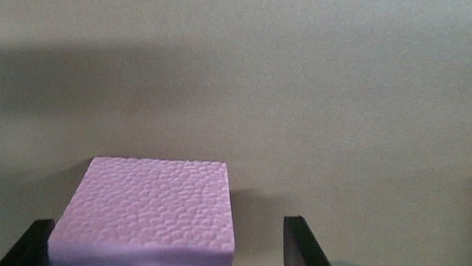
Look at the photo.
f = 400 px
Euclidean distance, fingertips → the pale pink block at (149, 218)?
29 mm
